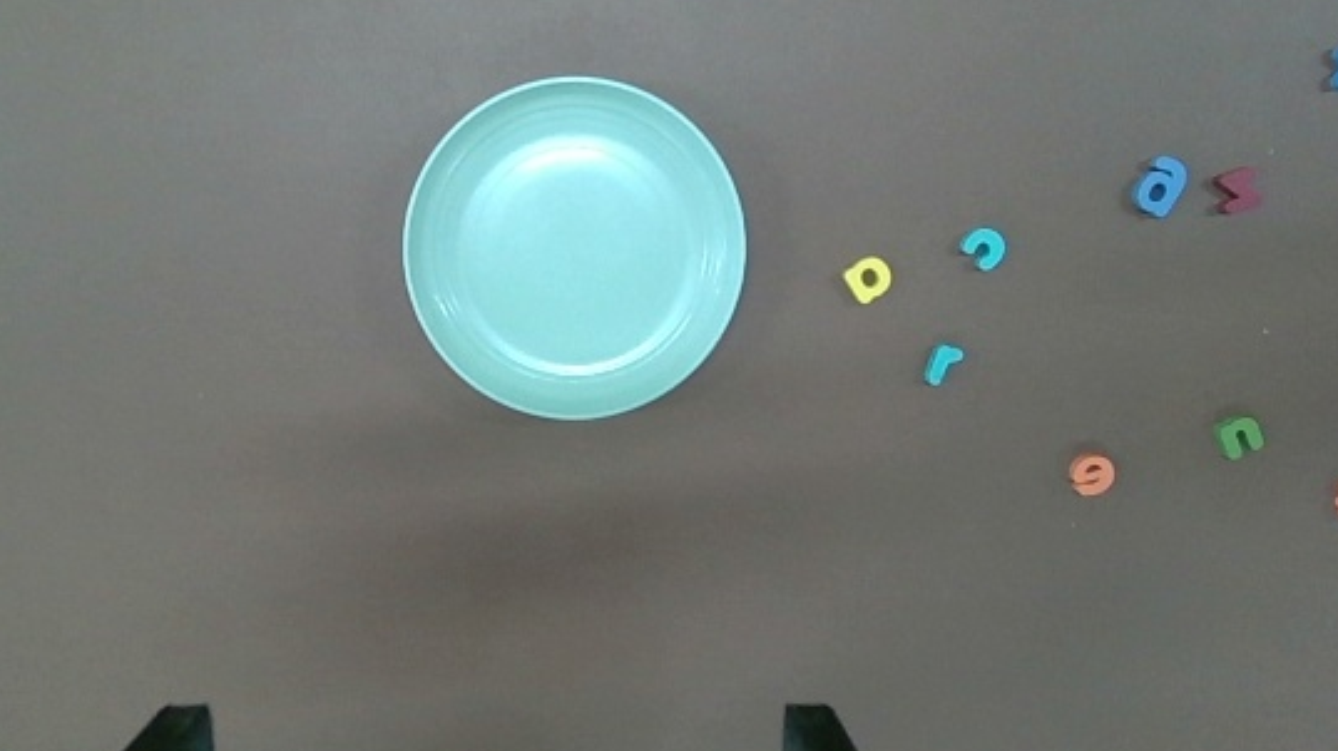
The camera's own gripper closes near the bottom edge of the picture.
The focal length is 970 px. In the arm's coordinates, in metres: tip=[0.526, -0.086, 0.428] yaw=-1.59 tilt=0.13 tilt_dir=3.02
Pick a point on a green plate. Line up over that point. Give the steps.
Green plate: at (573, 220)
Going straight down, the gripper lands at: (554, 313)
Offset right in the picture ≈ 0.012 m
Offset up in the picture ≈ 0.055 m
Picture right, in the arm's axes = (cos(yaw), sin(yaw)) = (cos(-1.59), sin(-1.59)) = (-0.019, -1.000)
Picture up, in the arm's axes = (-sin(yaw), cos(yaw)) = (1.000, -0.019)
Move = offset right · picture right + offset up · picture up = 0.012 · (-0.019, -1.000) + 0.055 · (1.000, -0.019) = (0.055, -0.013) m
New position = tip + move = (0.526, -0.086) + (0.055, -0.013) = (0.581, -0.099) m
Length of the move = √(0.055² + (-0.013)²) = 0.057 m
Lined up before the move (within 0.02 m)? 0.057 ≥ 0.02, so no
